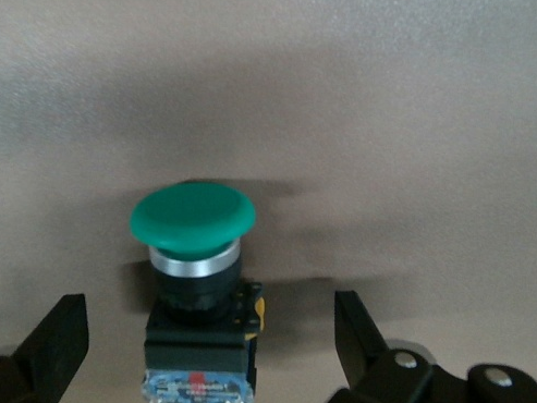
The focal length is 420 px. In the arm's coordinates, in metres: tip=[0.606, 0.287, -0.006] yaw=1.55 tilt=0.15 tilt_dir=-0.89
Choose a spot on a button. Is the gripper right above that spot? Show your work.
Button: at (193, 292)
Spot straight below the gripper: (211, 299)
Error right in the image: about 0.000 m
Error up in the image: about 0.022 m
Image right, in the arm's axes = (cos(yaw), sin(yaw)) = (cos(1.55), sin(1.55)) = (0.021, 1.000)
Image up, in the arm's axes = (-sin(yaw), cos(yaw)) = (-1.000, 0.021)
Move = error right * image right + error up * image up = 0.000 * (0.021, 1.000) + 0.022 * (-1.000, 0.021) = (-0.022, 0.000) m
Target = tip + move = (0.606, 0.287) + (-0.022, 0.000) = (0.584, 0.287) m
Length of the move = sqrt((-0.022)^2 + 0.000^2) = 0.022 m
Lined up (within 0.02 m)? 0.022 >= 0.02, so no
